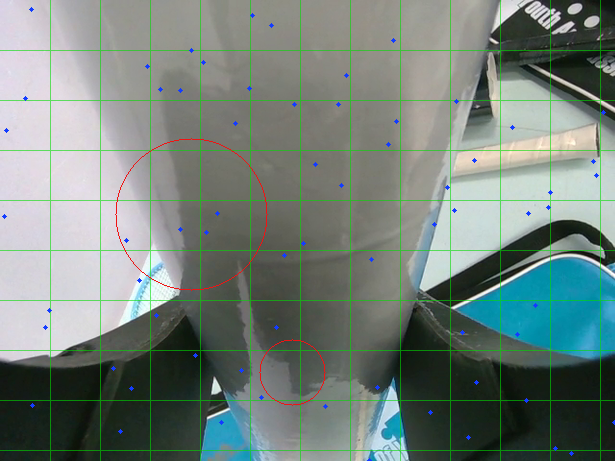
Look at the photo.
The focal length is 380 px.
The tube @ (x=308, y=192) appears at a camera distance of 5.9 centimeters.
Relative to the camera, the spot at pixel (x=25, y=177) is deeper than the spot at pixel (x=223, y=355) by 44.1 centimeters.
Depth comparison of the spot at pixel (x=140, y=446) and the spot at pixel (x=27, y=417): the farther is the spot at pixel (x=140, y=446).
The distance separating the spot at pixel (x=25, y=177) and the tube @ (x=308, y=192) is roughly 63.8 centimeters.
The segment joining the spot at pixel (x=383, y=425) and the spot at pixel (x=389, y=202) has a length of 37.7 centimeters.
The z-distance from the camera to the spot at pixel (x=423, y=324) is 9.5 centimeters.
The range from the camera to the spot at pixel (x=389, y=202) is 6.5 centimeters.
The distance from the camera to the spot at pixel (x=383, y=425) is 37.8 centimeters.
